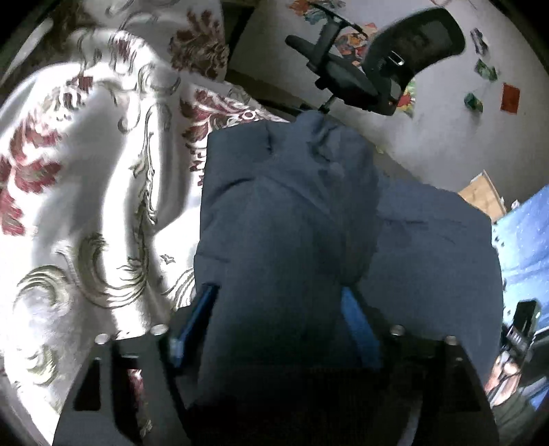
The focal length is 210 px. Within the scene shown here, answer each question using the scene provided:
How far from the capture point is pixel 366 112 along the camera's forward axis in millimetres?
1423

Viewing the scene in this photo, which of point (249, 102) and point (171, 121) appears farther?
point (249, 102)

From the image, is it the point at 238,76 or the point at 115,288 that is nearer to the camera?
the point at 115,288

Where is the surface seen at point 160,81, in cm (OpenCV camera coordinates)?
(-10.4, -13.5, 13.3)

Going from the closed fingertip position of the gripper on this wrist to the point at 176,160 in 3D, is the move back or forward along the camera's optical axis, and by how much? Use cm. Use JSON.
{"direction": "forward", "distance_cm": 4.2}

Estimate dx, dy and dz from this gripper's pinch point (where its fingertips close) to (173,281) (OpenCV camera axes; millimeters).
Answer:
(-79, 5, 17)

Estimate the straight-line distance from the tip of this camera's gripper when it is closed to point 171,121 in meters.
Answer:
0.166

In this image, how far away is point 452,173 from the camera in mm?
1658

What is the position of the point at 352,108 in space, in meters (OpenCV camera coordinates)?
(0.631, -0.996, 1.422)

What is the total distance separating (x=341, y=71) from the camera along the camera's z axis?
57.1 cm

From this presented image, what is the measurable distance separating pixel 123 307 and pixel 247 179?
0.127 m

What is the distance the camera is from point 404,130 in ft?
4.807

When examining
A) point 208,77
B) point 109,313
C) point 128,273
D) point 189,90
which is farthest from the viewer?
point 208,77

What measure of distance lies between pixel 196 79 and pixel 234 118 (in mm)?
91

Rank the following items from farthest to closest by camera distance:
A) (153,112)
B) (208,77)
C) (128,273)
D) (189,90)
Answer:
(208,77) → (189,90) → (153,112) → (128,273)

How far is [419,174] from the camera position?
1.825m

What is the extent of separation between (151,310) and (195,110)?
0.209 meters

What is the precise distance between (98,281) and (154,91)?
6.25 inches

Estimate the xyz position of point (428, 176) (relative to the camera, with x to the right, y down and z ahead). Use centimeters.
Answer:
(168.7, -59.4, 180.5)

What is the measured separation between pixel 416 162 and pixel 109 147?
7.624ft

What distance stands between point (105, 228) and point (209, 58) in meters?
0.297

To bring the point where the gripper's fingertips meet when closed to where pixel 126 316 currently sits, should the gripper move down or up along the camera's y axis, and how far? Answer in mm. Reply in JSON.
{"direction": "down", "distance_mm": 22}

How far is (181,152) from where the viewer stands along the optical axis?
0.590 feet

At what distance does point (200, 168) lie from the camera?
19.1 cm

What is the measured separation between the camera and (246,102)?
0.351m

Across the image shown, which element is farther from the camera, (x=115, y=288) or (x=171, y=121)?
(x=171, y=121)

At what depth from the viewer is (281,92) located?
4.384 ft
